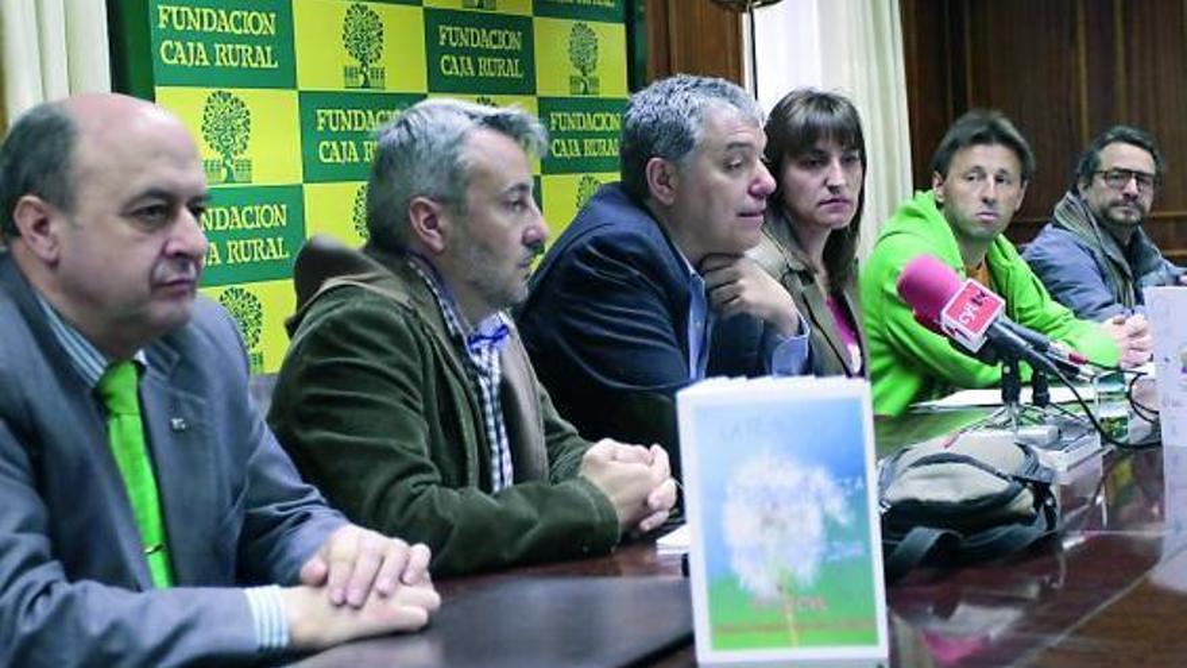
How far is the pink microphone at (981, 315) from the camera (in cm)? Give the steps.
Opposite edges: (906, 263), (1081, 375)
Actual size across the line of sight ≈ 30.6 cm
Apparent size = sqrt((1081 - 906)^2 + (375 - 263)^2) = 208 px
Focal length ≈ 1790 px
Distance from the camera = focal length * actual size / apparent size = 1790 * 30.6 / 208 = 263.3 cm
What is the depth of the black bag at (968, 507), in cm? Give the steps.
Opposite edges: (881, 518), (1056, 476)
Actual size across the line of sight ≈ 18.7 cm
Apparent size = sqrt((1056 - 881)^2 + (518 - 476)^2) = 180 px
Distance from the camera = focal length * actual size / apparent size = 1790 * 18.7 / 180 = 186.0 cm
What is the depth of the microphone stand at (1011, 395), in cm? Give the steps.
Opposite edges: (1016, 360), (1013, 432)
Actual size across the line of sight ≈ 10.8 cm
Apparent size = sqrt((1016 - 1013)^2 + (432 - 360)^2) = 72 px
Distance from the camera = focal length * actual size / apparent size = 1790 * 10.8 / 72 = 268.5 cm
